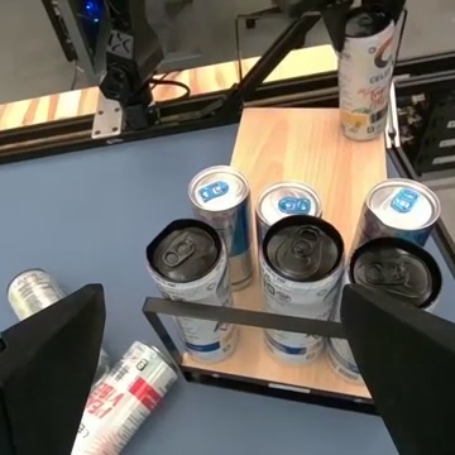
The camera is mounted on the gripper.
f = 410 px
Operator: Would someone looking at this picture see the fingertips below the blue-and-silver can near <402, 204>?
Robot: Yes
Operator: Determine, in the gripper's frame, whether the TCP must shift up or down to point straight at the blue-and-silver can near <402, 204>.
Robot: Down
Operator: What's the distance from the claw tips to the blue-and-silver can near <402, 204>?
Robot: 0.260m
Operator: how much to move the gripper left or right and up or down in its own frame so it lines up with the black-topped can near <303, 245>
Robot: Right 0.070m, down 0.050m
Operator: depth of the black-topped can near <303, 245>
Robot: 0.279m
